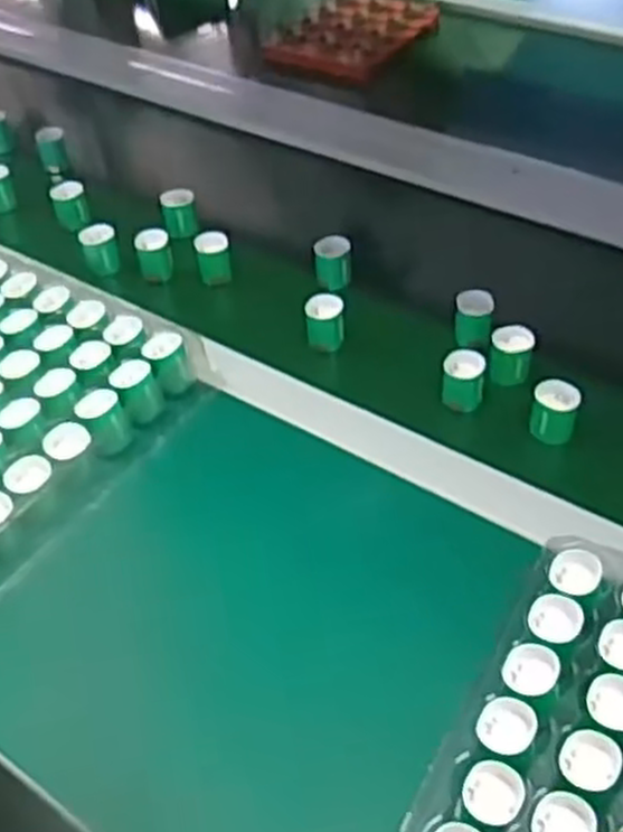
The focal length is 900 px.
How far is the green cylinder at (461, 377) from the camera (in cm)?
67.5
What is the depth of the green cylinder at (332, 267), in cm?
78.5
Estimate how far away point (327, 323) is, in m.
0.720
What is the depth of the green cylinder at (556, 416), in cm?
65.1
